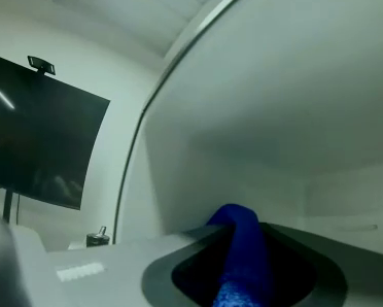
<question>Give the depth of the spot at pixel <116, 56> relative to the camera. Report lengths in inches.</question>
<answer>approximately 63.9in</answer>
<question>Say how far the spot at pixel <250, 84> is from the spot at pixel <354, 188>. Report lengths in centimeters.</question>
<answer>approximately 18.5cm</answer>
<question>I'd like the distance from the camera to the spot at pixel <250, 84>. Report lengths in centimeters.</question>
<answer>approximately 5.9cm</answer>
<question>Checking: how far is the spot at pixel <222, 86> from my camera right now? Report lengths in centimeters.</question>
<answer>approximately 6.4cm</answer>
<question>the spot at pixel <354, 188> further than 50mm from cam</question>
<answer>yes</answer>
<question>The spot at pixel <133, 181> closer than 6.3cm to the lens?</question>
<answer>no</answer>
